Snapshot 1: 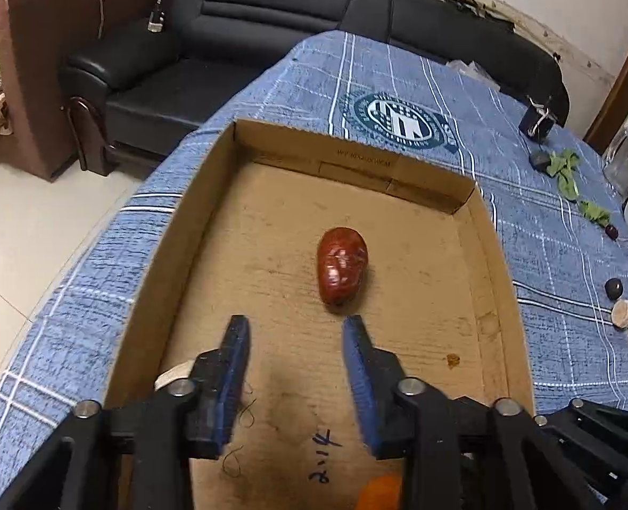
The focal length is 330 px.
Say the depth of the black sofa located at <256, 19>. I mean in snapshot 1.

42.2 inches

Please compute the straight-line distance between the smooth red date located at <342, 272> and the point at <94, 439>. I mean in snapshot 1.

5.6 inches

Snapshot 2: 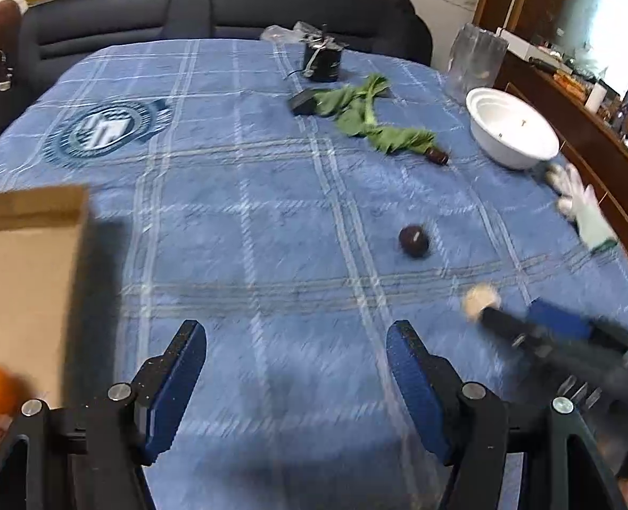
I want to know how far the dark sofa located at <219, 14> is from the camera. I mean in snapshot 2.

36.5 inches

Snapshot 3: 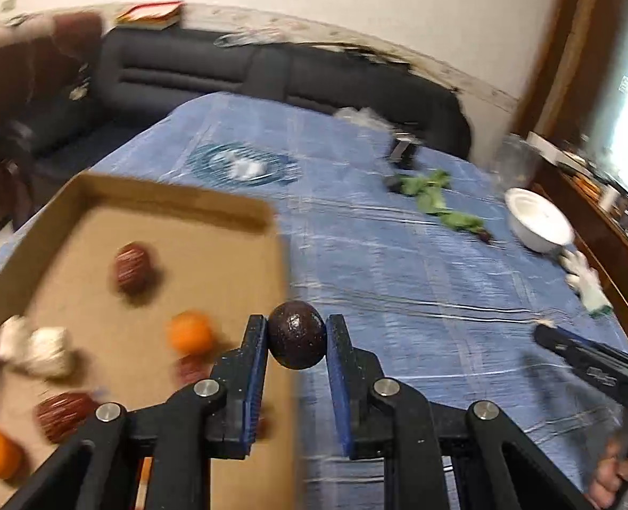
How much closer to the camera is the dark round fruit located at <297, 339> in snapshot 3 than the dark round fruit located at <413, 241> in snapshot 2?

5.0 inches

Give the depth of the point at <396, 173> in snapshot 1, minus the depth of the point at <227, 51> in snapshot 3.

-35.8 inches

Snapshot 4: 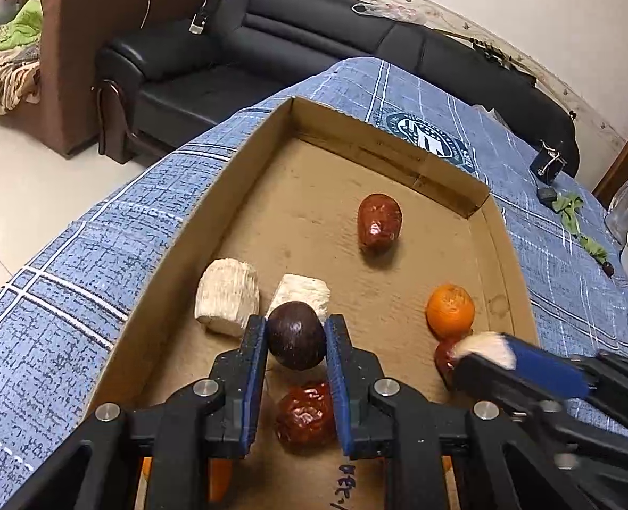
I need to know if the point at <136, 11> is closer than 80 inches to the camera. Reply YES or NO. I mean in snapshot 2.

YES

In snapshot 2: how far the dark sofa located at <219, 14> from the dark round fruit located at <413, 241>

46.7 inches

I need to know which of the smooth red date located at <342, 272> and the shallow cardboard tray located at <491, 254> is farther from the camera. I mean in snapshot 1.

the shallow cardboard tray

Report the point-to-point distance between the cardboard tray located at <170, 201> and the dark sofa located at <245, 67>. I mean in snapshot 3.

46.0 inches

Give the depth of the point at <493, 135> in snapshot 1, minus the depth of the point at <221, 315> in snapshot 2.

8.8 inches

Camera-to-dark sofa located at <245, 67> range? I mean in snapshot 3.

46.7 inches

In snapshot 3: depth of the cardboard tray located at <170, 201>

11.4 inches

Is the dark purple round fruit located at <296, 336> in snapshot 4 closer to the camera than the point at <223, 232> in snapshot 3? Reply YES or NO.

YES

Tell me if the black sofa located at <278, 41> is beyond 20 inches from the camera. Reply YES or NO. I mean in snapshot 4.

YES

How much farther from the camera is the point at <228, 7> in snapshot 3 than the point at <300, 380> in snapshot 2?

41.0 inches

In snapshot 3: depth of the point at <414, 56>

52.5 inches

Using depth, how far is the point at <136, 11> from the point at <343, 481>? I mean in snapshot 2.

56.0 inches

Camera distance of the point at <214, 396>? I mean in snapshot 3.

2.8 inches

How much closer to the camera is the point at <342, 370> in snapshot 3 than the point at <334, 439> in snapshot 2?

2.9 inches

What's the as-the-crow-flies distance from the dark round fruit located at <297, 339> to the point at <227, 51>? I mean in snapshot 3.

55.6 inches

